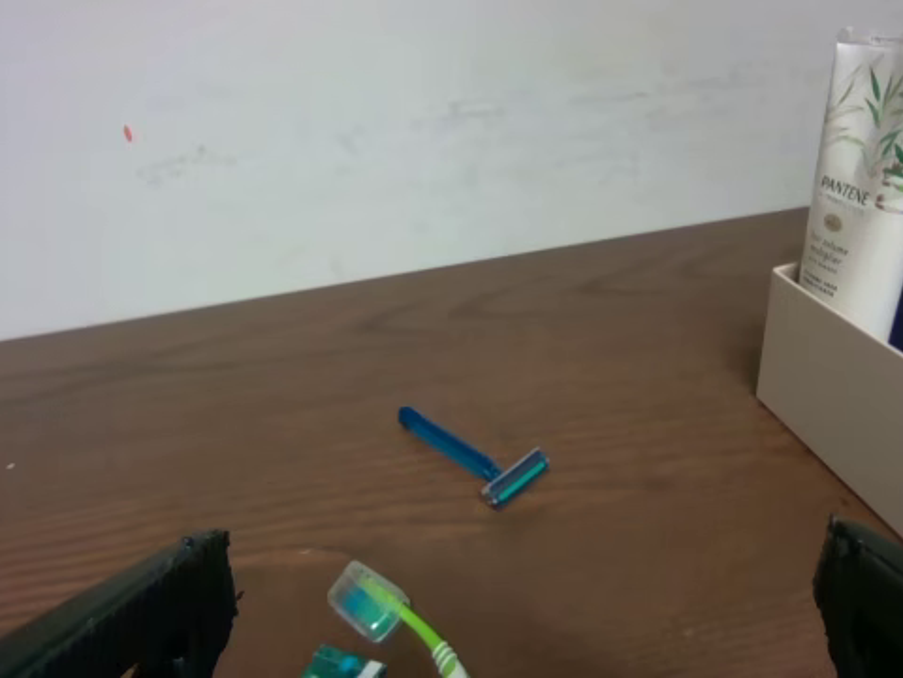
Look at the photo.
Of right or left, which half of the picture contains the white shampoo tube?
right
Which side of the photo is the white shampoo tube not on, left or right?
left
